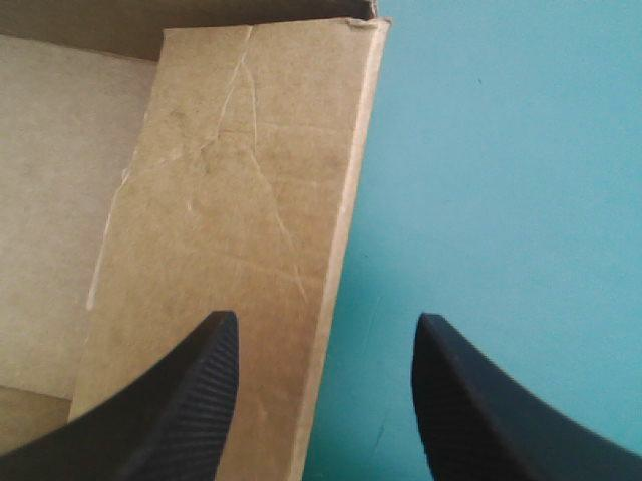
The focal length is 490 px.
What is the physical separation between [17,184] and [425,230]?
210 mm

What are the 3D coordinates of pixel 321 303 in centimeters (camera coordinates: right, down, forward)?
(0.0, 2.6, 14.8)

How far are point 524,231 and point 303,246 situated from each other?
146 mm

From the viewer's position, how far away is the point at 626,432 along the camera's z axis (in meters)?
0.243

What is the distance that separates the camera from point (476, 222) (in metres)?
0.251

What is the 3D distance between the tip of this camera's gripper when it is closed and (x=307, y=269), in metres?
0.033

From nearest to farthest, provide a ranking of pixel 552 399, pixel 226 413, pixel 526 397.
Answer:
pixel 526 397, pixel 226 413, pixel 552 399

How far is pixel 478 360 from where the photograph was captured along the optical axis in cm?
9.5

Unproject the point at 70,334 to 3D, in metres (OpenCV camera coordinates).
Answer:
(-0.125, 0.059, 0.252)

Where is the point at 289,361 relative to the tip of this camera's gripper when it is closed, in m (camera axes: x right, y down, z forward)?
(-0.011, 0.011, 0.027)

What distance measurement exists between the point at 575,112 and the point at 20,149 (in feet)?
0.927

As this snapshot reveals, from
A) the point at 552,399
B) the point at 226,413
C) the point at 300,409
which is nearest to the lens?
the point at 226,413

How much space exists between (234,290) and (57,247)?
0.143 metres

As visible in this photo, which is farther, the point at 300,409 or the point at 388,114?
the point at 388,114

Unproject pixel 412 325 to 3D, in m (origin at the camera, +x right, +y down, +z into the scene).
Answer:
(0.047, 0.054, 0.249)

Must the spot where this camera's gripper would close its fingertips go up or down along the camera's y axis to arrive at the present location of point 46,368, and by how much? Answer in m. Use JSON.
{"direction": "down", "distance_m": 0.044}

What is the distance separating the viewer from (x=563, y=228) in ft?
0.818

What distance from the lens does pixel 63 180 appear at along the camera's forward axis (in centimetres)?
25.6

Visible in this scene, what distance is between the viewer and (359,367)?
0.818 ft

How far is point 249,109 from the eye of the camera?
0.165 m

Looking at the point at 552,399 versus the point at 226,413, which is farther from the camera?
the point at 552,399

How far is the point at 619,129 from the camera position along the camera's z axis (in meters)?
0.251

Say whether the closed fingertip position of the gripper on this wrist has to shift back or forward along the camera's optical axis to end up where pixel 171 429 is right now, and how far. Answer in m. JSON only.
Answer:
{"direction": "back", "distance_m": 0.049}

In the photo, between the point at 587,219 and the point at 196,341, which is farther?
the point at 587,219

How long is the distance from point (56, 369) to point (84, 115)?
0.423 feet

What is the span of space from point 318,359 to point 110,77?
0.622 ft

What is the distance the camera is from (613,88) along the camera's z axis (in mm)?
252
